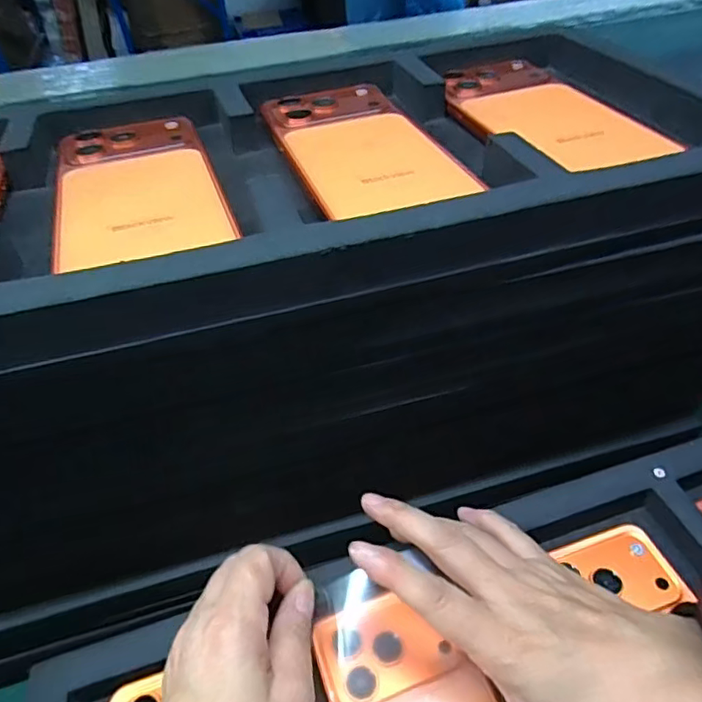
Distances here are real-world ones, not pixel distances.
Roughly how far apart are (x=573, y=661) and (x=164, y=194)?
27.2 cm

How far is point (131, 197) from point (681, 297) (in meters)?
0.279

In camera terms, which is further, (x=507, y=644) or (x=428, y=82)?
(x=428, y=82)

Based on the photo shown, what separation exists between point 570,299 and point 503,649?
6.54 inches

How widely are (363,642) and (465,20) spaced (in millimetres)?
1548

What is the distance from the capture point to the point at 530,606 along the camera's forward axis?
0.816 ft

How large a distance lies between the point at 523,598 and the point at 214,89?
32.2 centimetres

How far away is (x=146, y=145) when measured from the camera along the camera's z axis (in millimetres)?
311

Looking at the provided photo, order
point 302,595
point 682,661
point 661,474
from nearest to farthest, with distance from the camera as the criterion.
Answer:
point 682,661, point 302,595, point 661,474

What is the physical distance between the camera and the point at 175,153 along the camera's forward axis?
11.77 inches

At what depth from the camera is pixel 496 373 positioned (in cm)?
30.8

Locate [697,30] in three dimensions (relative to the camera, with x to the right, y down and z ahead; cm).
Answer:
(92.3, -85.3, 150.0)

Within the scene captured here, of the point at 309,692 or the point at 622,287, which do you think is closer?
the point at 309,692

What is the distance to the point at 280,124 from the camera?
31.9cm

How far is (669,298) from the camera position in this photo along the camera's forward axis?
291mm

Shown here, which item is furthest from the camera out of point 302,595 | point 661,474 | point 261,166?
point 661,474

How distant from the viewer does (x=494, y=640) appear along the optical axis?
0.237 m

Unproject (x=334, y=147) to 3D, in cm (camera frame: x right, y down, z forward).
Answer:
(-0.9, -10.6, 29.3)

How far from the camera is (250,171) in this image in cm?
30.0

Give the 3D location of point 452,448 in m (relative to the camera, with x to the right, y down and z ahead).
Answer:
(0.057, 0.055, 0.318)

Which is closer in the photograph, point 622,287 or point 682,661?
point 682,661

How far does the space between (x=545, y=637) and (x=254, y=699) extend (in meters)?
0.121

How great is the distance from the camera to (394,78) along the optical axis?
36.2 centimetres
